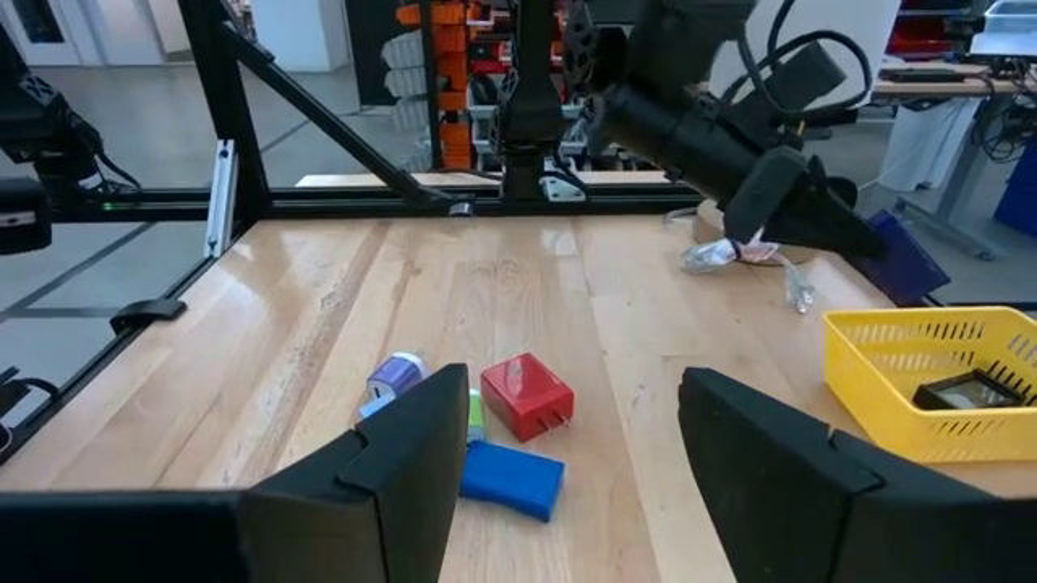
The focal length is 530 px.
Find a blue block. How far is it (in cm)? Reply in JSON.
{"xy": [512, 478], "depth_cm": 31.8}
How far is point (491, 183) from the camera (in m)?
0.750
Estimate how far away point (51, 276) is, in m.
2.274
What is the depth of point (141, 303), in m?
0.508
